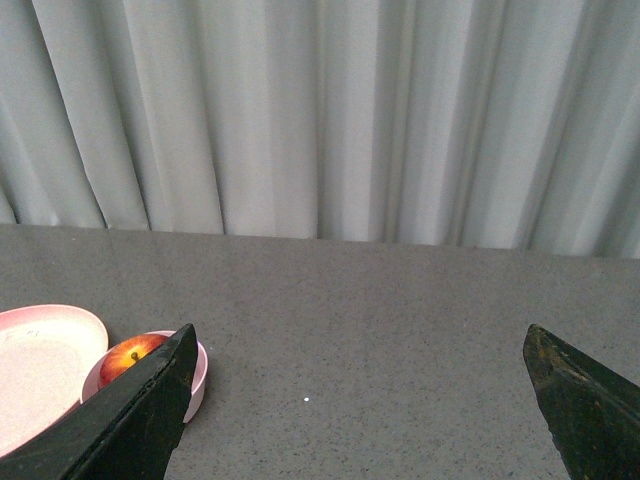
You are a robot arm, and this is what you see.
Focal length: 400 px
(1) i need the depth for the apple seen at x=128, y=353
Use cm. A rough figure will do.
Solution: It's roughly 40 cm from the lens.
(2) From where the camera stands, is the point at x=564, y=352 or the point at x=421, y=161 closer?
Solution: The point at x=564, y=352 is the nearer one.
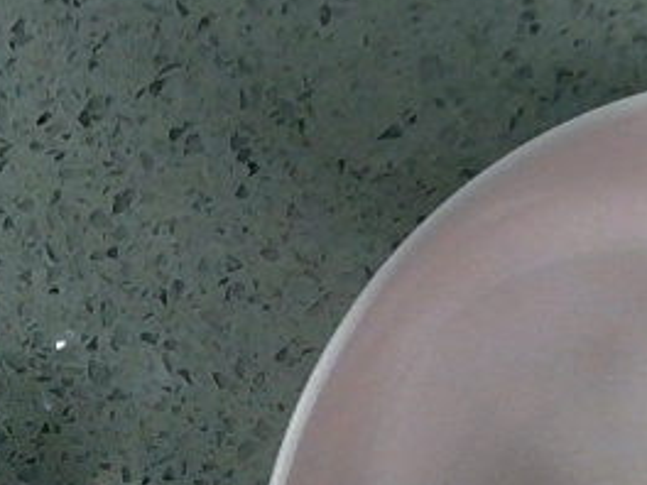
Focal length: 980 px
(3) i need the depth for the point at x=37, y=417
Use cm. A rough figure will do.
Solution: It's roughly 14 cm from the lens.
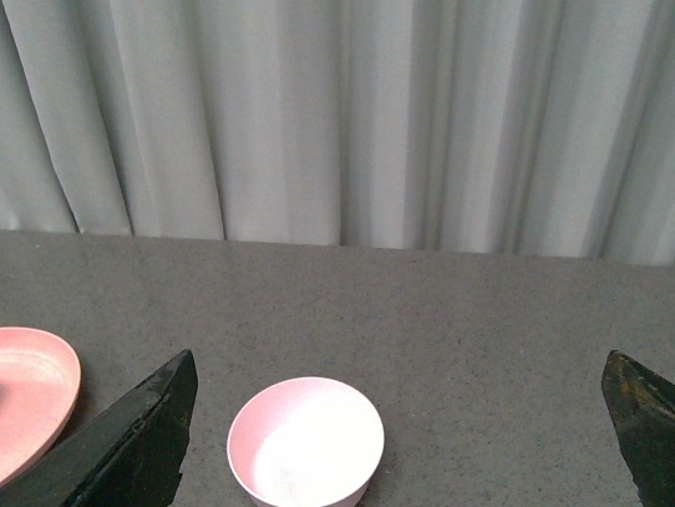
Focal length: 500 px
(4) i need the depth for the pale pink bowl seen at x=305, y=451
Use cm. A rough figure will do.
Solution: It's roughly 43 cm from the lens.
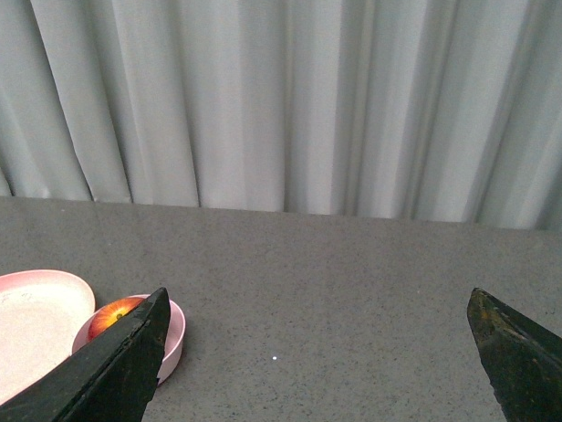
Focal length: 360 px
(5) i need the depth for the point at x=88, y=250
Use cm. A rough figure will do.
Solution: It's roughly 62 cm from the lens.
